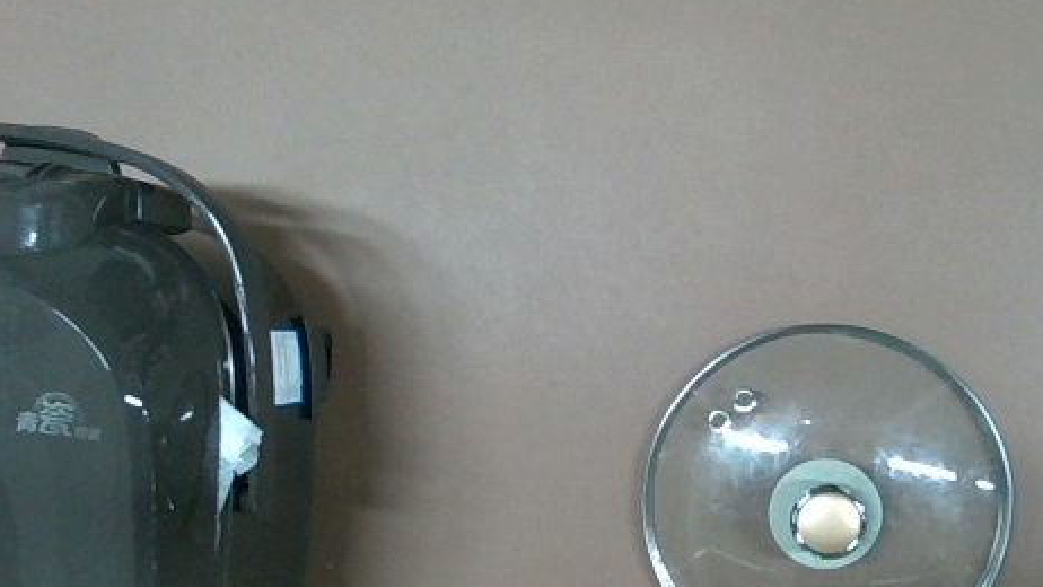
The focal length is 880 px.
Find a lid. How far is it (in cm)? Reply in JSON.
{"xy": [829, 497], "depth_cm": 52.8}
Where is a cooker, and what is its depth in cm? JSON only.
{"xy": [86, 567], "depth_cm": 42.1}
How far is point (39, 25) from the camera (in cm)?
60.7
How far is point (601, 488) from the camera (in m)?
0.600
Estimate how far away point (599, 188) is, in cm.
58.3
